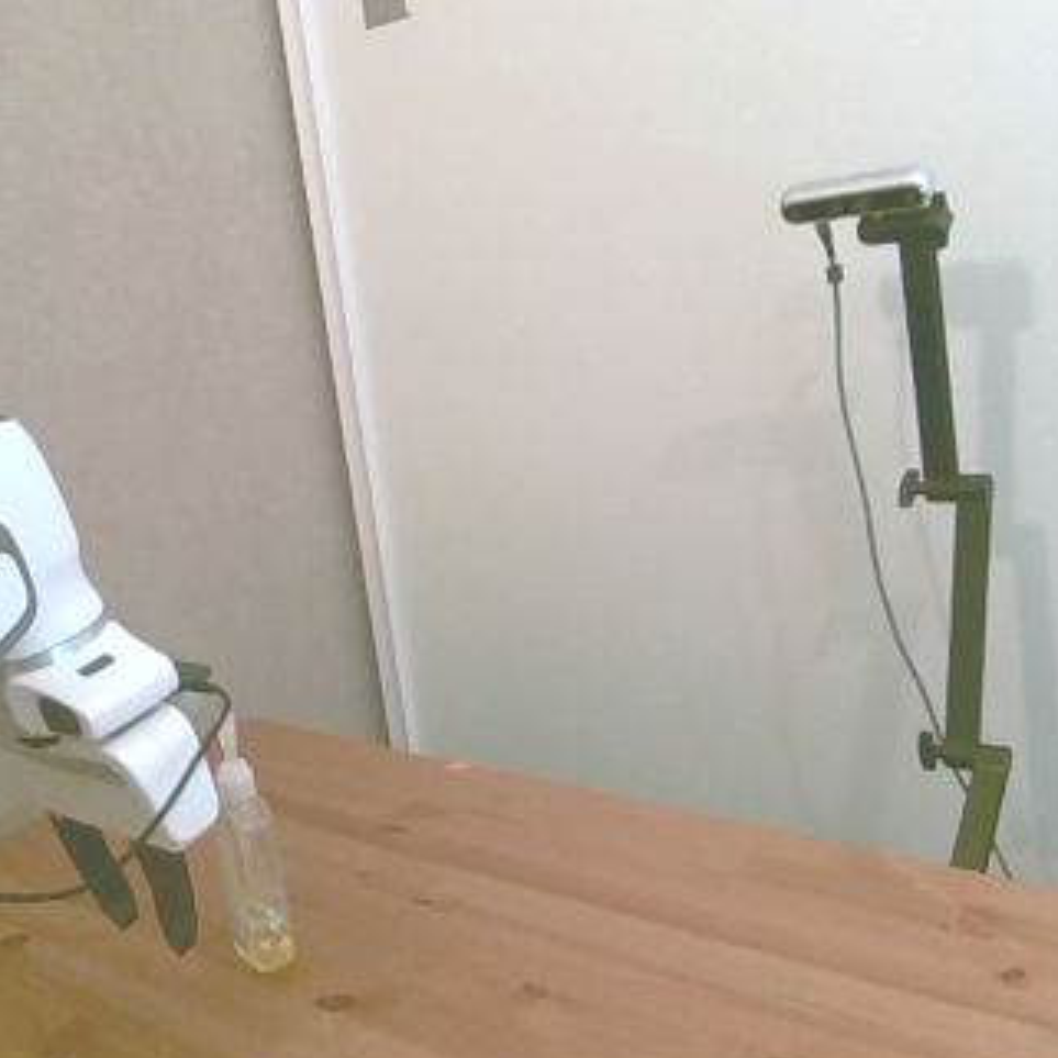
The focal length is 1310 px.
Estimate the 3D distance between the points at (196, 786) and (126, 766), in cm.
4.3
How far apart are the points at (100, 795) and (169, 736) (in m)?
0.071
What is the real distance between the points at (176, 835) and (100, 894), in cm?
15.6
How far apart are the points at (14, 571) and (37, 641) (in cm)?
5.6
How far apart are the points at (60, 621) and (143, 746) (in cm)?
8.5
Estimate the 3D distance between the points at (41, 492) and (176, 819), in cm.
19.3
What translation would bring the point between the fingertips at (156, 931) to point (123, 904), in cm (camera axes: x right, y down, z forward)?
-2.6, -1.2, 2.0
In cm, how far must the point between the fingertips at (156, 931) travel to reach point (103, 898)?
4.2
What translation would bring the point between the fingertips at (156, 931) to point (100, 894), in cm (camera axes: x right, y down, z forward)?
-3.8, -2.2, 0.7
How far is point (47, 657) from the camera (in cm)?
72.4
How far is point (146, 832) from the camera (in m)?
0.740
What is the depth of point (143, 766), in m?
0.709
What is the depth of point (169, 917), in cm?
78.9
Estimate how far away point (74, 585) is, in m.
0.736
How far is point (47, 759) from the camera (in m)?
0.790
